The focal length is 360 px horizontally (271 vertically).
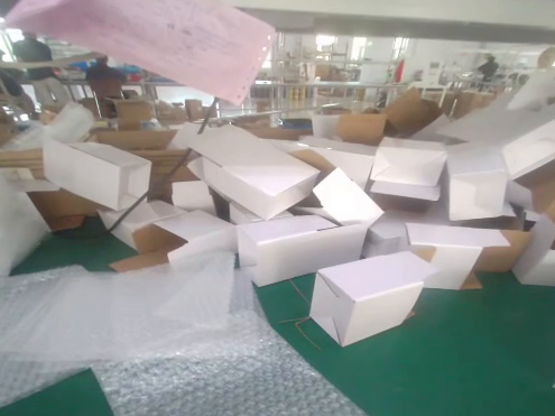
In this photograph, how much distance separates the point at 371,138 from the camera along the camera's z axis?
83.4 centimetres

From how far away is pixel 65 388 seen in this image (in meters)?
0.33

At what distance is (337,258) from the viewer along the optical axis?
0.56m

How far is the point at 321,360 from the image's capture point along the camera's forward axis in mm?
394

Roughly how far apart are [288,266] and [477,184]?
1.088 feet

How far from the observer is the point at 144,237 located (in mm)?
620

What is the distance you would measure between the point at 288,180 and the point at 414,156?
23.0 centimetres

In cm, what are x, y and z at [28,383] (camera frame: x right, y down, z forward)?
(-25.9, 24.1, 33.7)

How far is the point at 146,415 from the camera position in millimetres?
299

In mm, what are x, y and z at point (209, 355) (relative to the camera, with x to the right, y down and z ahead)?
(-77, 220, 368)

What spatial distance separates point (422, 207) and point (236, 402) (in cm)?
48.5

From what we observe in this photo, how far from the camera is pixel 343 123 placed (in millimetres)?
828

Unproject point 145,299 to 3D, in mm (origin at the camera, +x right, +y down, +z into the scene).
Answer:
(-169, 157, 439)

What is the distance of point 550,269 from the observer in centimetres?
51.0

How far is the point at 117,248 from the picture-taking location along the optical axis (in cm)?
75.9
